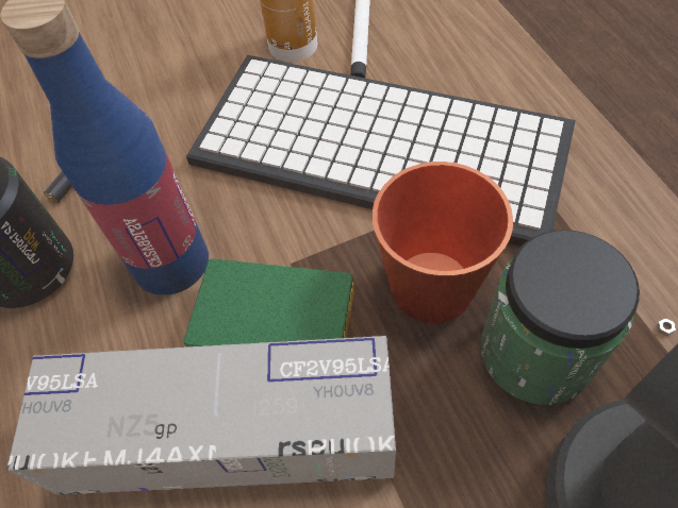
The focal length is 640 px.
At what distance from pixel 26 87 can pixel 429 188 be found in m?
0.420

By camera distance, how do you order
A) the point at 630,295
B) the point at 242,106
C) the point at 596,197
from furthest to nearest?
the point at 242,106 > the point at 596,197 > the point at 630,295

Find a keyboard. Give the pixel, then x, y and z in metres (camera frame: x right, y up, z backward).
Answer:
[378,138], at (0.033, 0.096, -0.527)

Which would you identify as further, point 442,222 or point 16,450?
point 442,222

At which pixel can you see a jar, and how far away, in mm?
(558, 316), 340 mm

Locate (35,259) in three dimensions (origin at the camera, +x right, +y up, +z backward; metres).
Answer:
(-0.214, -0.004, -0.449)

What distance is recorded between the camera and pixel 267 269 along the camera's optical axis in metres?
0.454

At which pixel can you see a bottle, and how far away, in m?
[110,152], 0.355 m

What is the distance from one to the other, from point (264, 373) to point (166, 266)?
126 mm

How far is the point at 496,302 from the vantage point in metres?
0.377

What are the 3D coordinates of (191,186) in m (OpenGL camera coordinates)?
(-0.124, 0.057, -0.534)

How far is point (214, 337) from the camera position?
428mm

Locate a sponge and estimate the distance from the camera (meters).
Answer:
(268, 304), 0.439 meters

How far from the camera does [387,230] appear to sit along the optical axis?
42.9 cm

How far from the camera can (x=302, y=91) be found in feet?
1.839

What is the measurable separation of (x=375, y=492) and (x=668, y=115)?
136.2 cm

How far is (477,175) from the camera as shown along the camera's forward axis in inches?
16.08

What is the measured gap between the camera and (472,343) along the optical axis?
44.4cm

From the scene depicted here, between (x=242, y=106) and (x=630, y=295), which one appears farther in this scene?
(x=242, y=106)

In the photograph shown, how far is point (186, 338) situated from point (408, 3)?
41.5 centimetres

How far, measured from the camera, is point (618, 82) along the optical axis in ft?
4.959
